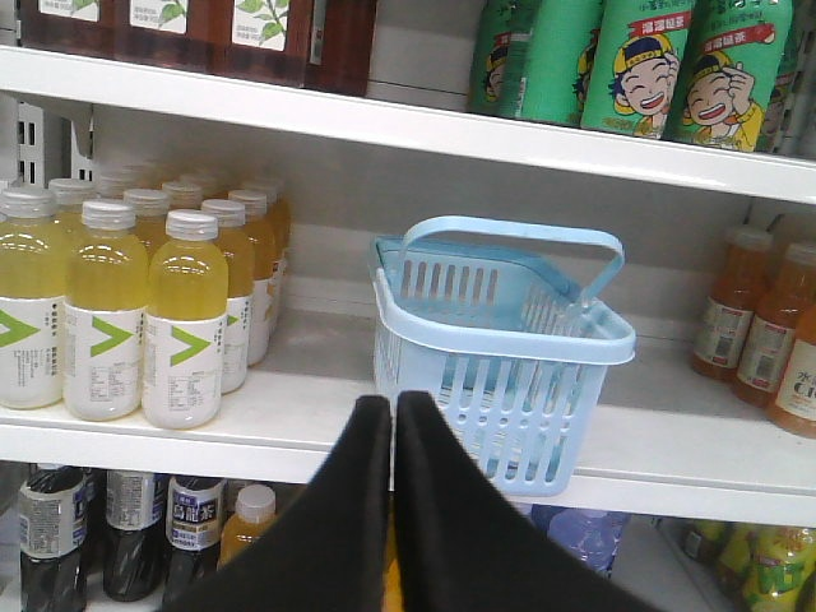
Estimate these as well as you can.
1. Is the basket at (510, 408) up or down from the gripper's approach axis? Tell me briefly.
Move the gripper down.
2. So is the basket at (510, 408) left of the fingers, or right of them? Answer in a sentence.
Relative to the gripper, the basket at (510, 408) is on the right.
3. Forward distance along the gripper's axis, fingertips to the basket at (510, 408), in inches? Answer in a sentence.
Projected onto the approach axis, the distance from the fingertips to the basket at (510, 408) comes to 12.2 inches.
